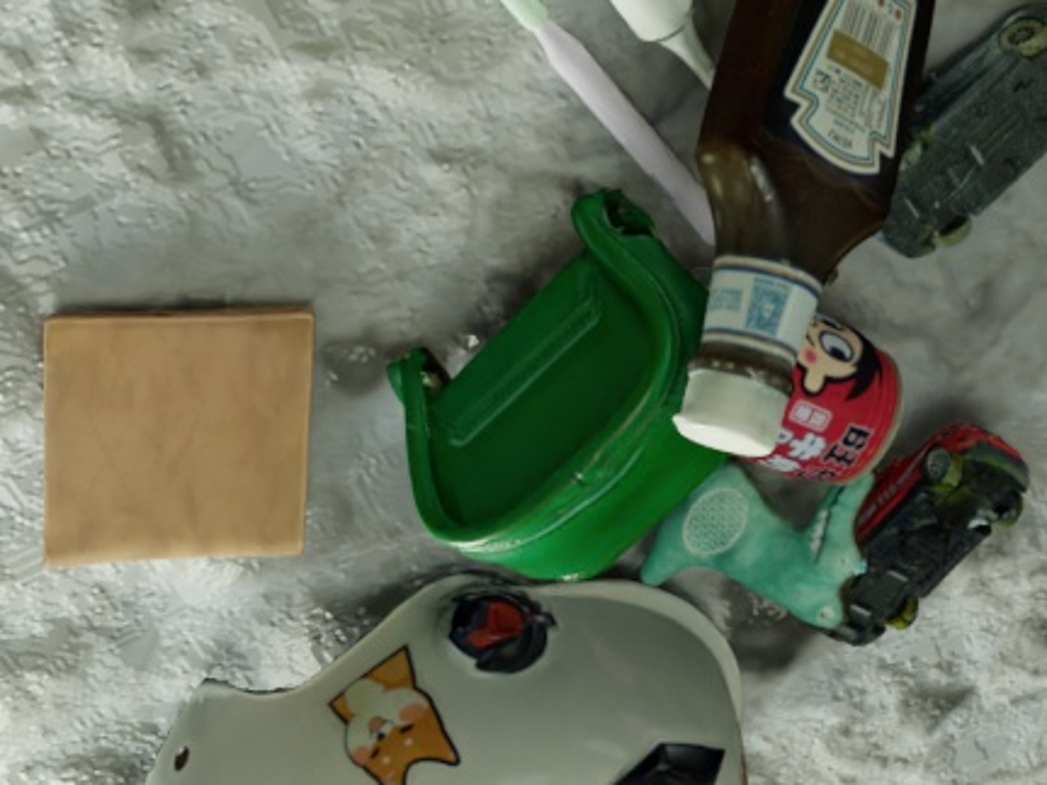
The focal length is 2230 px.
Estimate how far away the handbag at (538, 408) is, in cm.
84.1
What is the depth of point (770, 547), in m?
0.937
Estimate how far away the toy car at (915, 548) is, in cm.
98.1
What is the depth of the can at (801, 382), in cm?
90.3
